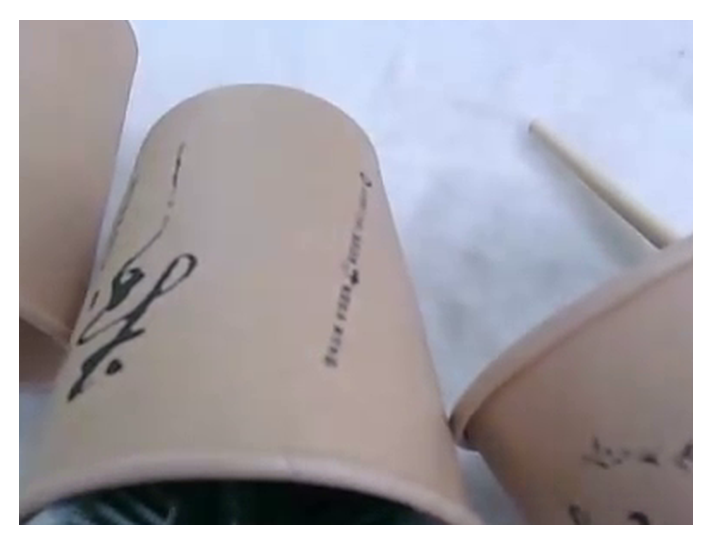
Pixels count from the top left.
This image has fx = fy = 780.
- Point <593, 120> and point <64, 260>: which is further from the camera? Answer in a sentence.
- Point <593, 120> is deeper.
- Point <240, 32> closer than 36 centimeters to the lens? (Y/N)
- Y
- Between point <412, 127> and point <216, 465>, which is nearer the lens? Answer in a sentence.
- Point <216, 465> is closest.
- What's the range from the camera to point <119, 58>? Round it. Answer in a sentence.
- I'd estimate 18 centimeters.
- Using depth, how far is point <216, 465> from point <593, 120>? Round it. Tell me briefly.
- 12 centimeters
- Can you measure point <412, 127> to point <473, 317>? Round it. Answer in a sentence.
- It comes to 5 centimeters.
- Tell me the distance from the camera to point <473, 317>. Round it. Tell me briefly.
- About 16 centimeters.
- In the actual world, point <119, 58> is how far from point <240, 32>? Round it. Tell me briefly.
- 3 centimeters
